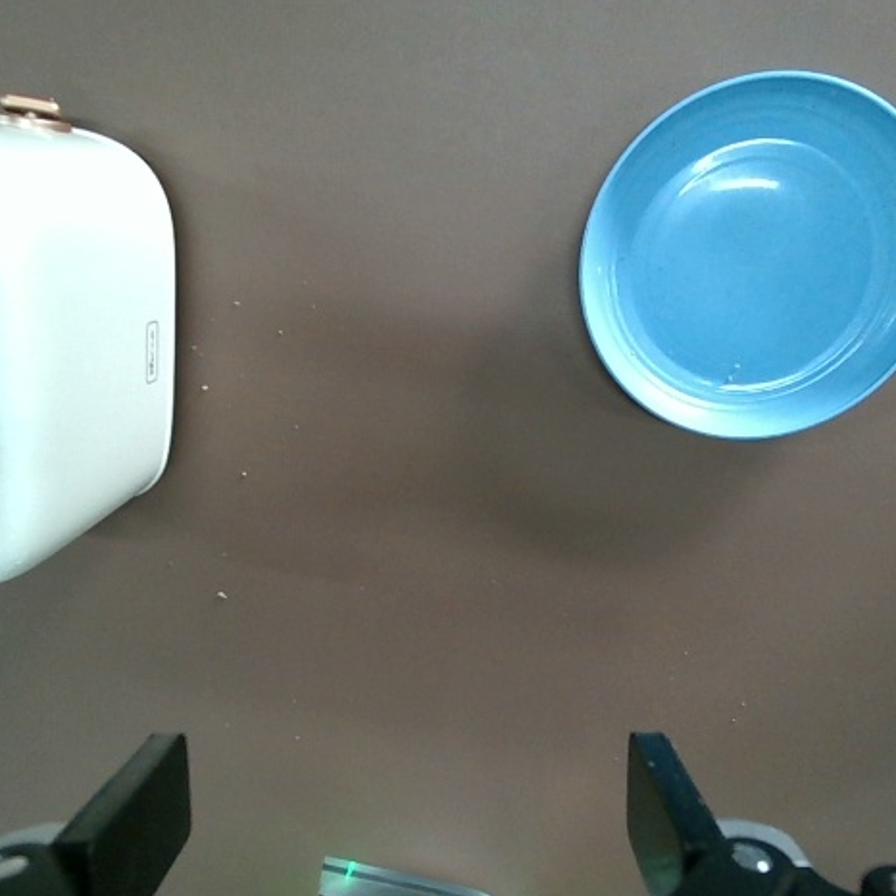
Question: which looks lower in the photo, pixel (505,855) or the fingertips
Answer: Pixel (505,855)

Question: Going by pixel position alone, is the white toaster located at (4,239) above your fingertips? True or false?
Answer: True

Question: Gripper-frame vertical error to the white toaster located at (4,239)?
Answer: Up by 14.6 centimetres

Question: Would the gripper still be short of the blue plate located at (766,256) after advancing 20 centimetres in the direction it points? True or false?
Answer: True

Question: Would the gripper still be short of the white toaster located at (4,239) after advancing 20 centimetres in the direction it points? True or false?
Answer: False

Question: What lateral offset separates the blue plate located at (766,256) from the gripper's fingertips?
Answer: Right by 18.8 centimetres

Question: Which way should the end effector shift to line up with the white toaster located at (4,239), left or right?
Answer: Left

